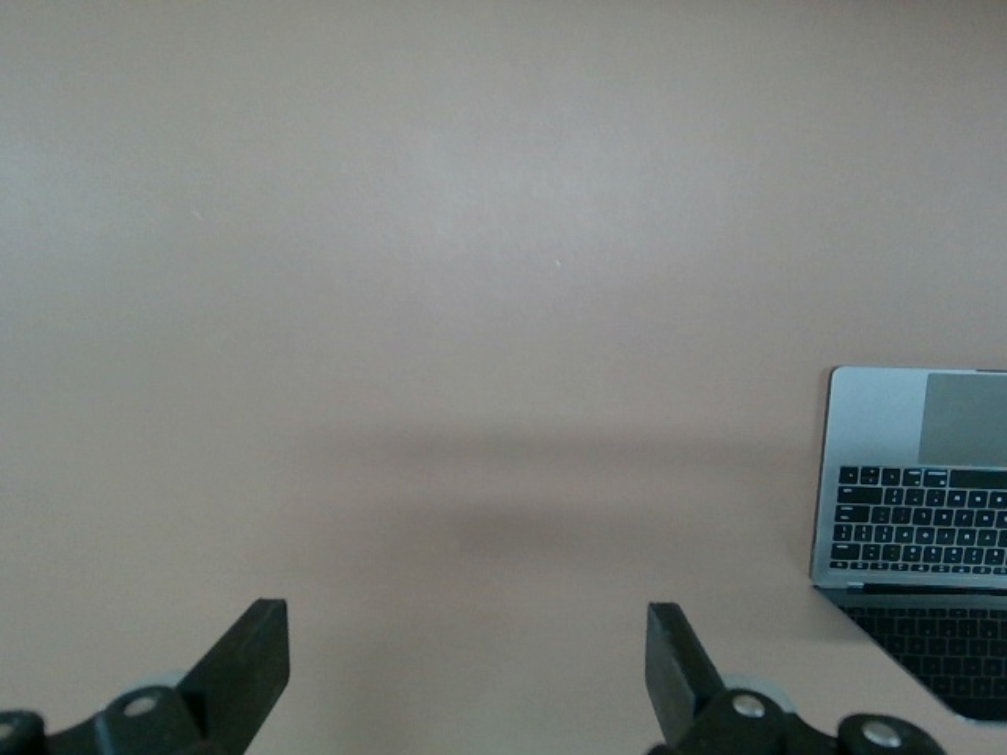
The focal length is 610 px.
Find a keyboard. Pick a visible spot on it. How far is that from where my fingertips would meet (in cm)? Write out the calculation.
Where the fingertips would meet: at (470, 614), depth ≈ 16.4 cm
Keyboard: at (932, 519), depth ≈ 55.6 cm
Ahead = object depth - fingertip depth = 55.6 - 16.4 = 39.2 cm
Right of the fingertips ≈ 40.0 cm
Down from the fingertips ≈ 6.2 cm
Straight-line distance = √(ahead² + right² + down²) = √(39.2² + 40.0² + 6.2²) = 56.3 cm
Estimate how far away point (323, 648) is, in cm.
59.8
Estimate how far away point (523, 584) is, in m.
0.582
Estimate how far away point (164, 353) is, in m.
0.563
